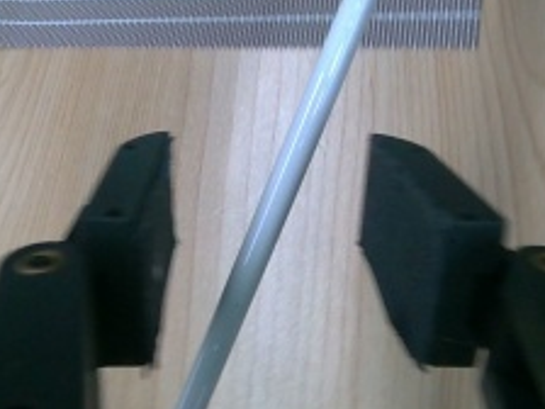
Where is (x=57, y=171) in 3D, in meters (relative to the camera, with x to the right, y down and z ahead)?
(-0.096, -0.015, 0.228)

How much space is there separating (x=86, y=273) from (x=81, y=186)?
0.158m

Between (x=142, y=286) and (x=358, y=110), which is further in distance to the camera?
(x=358, y=110)

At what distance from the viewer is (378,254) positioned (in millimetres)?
104

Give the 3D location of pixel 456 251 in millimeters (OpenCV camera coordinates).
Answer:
(27, 7, 79)

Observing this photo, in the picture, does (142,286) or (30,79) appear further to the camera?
(30,79)

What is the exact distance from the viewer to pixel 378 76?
0.643 feet

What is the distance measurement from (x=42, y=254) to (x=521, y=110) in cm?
16.2

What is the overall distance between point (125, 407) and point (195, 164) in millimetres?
99

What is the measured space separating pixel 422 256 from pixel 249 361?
0.403 ft

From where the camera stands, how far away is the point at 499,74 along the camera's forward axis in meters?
0.184

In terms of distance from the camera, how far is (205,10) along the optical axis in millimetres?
220

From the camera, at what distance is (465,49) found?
0.189 metres

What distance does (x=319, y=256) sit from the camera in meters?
0.192

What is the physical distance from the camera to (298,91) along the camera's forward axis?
0.667ft

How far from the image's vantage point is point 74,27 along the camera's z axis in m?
0.238

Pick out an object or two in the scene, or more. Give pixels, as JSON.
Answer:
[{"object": "chopstick", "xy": [293, 164]}]

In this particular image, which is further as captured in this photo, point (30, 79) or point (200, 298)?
point (30, 79)
